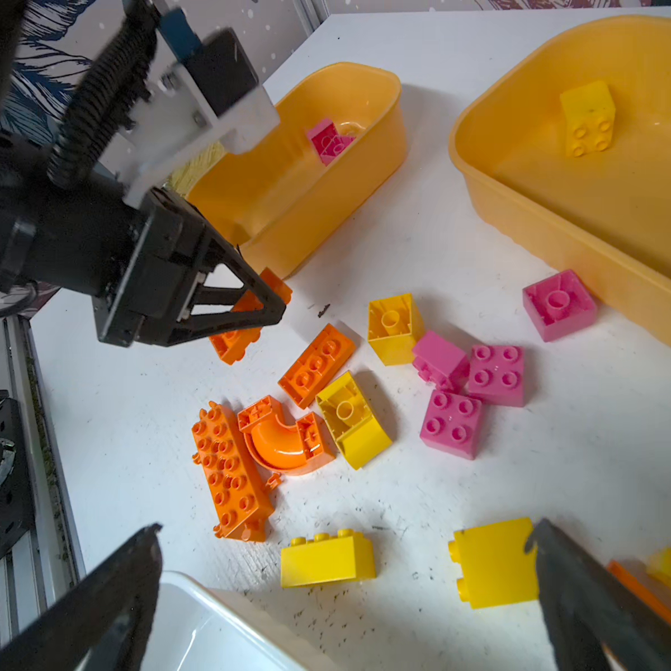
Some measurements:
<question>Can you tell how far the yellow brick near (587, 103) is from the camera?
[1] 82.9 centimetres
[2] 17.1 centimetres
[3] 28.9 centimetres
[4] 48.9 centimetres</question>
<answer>[3]</answer>
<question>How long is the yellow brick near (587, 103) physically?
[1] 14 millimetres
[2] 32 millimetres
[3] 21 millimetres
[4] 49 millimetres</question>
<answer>[4]</answer>
